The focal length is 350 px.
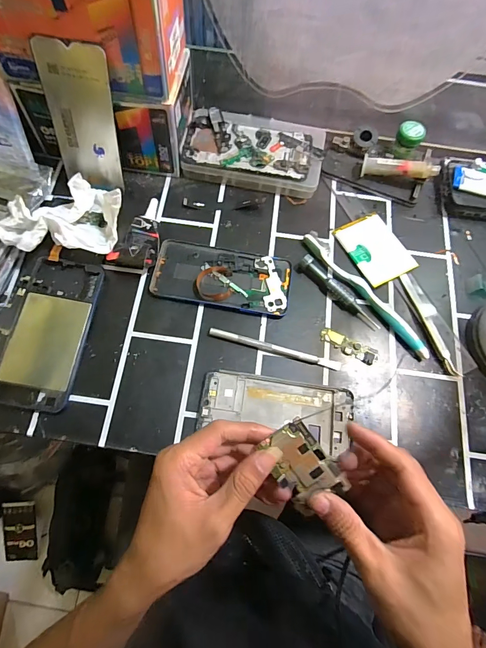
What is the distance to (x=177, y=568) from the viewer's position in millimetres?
214

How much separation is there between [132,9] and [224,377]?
33.1 centimetres

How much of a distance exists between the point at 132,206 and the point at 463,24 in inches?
15.30

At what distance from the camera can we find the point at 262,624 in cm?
37.5

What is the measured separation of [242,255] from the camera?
0.414 metres

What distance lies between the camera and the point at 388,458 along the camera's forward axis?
0.790 ft

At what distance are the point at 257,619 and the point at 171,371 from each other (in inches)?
11.38

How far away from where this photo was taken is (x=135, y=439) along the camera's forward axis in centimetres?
33.2

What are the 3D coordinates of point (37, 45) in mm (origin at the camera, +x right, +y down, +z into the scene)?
(-189, -257, 327)

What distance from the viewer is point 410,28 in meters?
0.379

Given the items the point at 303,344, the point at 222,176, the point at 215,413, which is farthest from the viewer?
the point at 222,176

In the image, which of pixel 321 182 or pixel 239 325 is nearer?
pixel 239 325

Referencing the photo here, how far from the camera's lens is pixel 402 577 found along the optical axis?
21.1 cm

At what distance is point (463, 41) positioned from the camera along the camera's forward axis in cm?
38.5

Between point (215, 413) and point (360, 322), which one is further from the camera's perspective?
point (360, 322)

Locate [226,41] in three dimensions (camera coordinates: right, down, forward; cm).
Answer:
(-1.9, -31.4, 40.5)

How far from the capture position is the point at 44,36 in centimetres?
32.2

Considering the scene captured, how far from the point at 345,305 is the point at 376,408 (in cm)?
11.4

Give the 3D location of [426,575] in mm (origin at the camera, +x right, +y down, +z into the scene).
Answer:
(108, 148, 209)

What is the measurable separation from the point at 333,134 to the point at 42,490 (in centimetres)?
108.8

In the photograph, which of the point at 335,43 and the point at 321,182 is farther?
the point at 321,182

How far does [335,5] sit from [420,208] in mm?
233

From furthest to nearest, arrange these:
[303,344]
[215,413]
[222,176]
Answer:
[222,176] > [303,344] > [215,413]
